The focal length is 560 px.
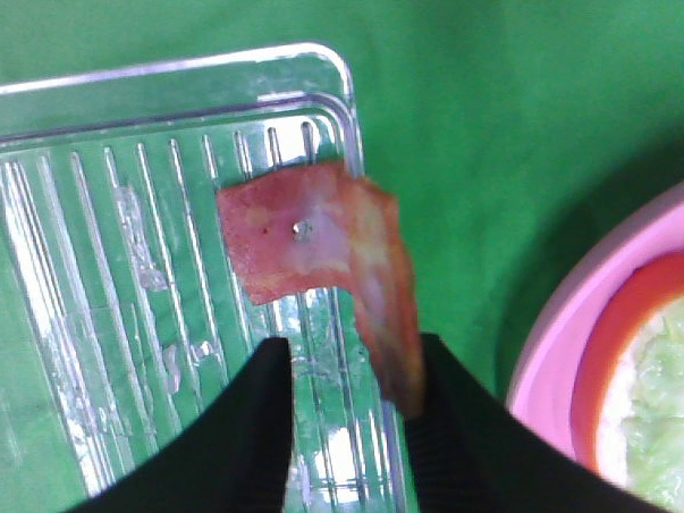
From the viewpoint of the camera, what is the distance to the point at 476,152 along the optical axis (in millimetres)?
177

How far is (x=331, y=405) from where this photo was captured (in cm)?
21.0

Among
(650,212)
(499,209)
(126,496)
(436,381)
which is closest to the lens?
(126,496)

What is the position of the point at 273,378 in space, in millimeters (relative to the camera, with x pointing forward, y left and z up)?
(98, 12, -21)

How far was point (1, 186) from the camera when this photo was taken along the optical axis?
0.19m

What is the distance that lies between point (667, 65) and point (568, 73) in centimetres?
2.9

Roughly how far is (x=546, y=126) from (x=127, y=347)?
0.533ft

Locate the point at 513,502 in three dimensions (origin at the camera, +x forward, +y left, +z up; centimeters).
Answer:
(6.4, -1.9, -2.7)

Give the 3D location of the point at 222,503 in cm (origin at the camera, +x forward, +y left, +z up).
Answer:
(6.4, 1.3, -2.7)

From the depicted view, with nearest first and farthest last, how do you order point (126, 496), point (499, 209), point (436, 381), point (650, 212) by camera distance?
point (126, 496), point (436, 381), point (650, 212), point (499, 209)

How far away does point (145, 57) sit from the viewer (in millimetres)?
172

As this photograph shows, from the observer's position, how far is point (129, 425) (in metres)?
0.22

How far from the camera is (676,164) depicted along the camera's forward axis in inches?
6.91

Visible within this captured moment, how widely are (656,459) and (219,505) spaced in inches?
6.62

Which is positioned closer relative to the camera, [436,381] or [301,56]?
[436,381]

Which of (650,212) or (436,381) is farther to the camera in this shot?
(650,212)

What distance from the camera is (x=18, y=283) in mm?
200

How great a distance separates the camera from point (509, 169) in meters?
0.18

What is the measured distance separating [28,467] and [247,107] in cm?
16.6

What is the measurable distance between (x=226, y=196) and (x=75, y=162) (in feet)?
0.17

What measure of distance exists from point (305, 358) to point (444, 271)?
2.31 inches

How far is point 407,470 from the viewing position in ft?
0.71
